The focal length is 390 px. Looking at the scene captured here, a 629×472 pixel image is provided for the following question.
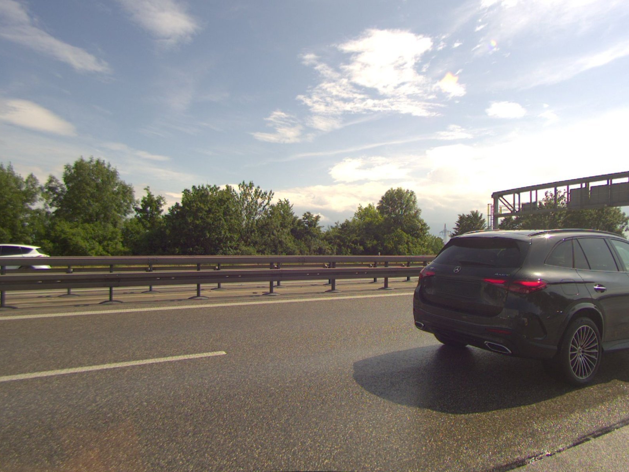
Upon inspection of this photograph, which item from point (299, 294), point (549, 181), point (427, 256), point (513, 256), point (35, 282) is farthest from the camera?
point (549, 181)

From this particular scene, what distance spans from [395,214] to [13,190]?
119 feet

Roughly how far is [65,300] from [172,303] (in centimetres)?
258

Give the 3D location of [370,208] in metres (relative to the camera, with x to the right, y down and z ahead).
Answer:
(8.21, -3.87, 56.17)

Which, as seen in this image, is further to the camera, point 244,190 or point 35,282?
point 244,190

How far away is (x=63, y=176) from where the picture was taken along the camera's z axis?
33257mm

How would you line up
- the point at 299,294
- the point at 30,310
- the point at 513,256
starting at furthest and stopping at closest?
the point at 299,294 → the point at 30,310 → the point at 513,256

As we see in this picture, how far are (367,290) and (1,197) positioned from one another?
30.3m

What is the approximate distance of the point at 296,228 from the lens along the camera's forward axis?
42193mm

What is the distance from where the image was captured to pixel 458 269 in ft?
13.7

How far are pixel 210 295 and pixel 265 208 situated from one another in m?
29.2

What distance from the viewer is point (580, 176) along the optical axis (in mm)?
38077

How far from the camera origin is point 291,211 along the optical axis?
5354 cm

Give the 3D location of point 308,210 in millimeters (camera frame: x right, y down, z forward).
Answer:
(-622, -2714, 43085)

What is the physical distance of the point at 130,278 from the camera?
29.1ft

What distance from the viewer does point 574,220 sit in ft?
194

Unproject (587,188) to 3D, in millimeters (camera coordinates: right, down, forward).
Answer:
(26906, -4429, 38279)

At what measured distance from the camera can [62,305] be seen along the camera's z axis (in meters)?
7.91

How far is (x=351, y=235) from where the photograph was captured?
43178mm

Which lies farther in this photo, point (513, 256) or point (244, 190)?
point (244, 190)

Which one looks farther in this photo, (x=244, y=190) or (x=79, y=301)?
(x=244, y=190)

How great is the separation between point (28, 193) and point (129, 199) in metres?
8.01

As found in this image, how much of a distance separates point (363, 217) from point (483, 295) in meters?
51.3
